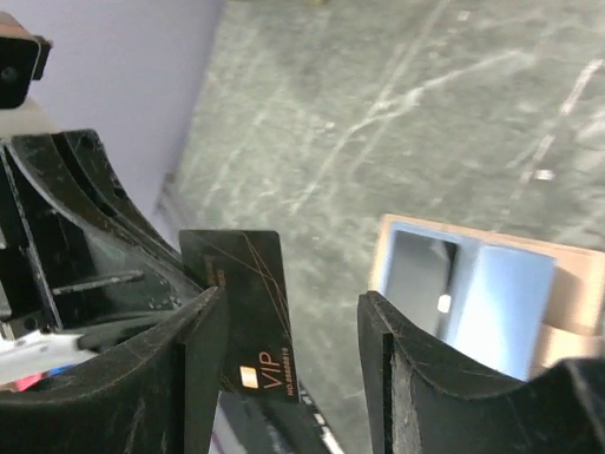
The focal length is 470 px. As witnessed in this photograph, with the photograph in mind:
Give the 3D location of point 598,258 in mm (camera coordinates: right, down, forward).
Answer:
(150, 16, 230)

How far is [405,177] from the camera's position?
0.342 meters

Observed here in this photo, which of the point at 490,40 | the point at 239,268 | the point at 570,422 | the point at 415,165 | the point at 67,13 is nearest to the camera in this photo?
the point at 570,422

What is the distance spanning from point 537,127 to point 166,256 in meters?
0.216

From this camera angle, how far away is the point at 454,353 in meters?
0.089

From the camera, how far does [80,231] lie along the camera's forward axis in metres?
0.229

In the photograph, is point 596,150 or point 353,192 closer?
point 596,150

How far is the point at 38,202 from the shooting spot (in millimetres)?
227

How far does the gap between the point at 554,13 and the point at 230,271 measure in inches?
9.15

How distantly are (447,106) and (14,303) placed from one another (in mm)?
283

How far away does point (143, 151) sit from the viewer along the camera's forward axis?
2.287 feet

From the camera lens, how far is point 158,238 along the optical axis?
0.762ft

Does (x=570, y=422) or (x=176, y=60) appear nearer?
(x=570, y=422)

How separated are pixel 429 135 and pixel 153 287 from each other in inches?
8.44

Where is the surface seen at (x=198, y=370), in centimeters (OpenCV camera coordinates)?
(-2.4, 3.4, 10.7)

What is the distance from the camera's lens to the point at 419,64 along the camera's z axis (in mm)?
341

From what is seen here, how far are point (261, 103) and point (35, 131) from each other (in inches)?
11.84

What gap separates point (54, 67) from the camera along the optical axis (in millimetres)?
586

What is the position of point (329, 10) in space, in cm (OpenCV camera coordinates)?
(2.5, -20.2, 43.7)

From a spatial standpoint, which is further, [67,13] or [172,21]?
[172,21]

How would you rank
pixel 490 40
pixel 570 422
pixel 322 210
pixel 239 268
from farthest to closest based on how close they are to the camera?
pixel 322 210 → pixel 490 40 → pixel 239 268 → pixel 570 422

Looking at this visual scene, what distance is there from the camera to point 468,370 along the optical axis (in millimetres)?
77

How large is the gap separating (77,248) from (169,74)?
19.11 inches
